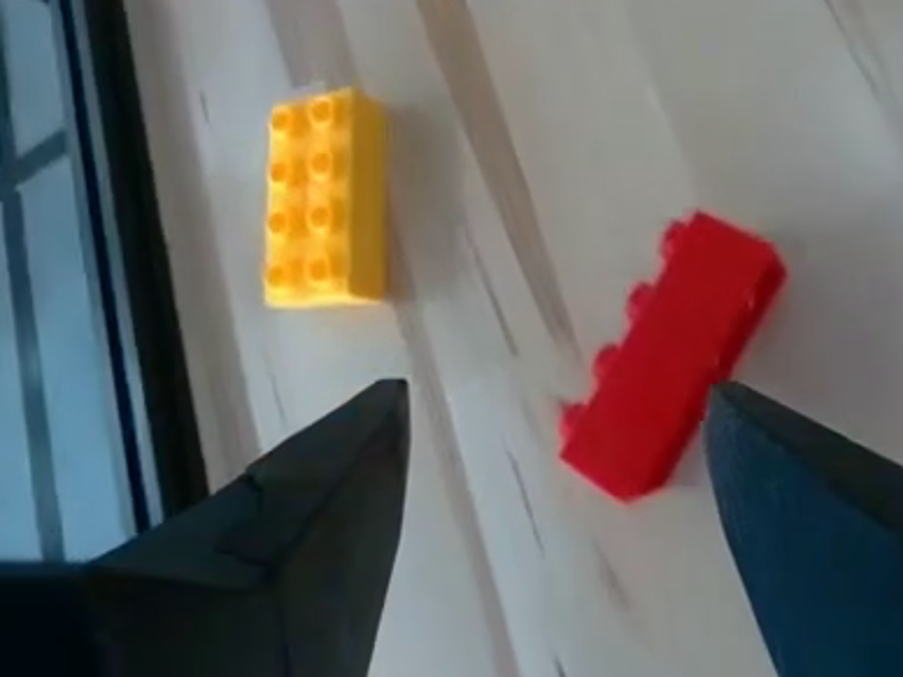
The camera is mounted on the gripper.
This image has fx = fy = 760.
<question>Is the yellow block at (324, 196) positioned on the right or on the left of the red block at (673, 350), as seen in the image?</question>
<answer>left</answer>
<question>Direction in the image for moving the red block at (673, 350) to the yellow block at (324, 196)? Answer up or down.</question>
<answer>up</answer>
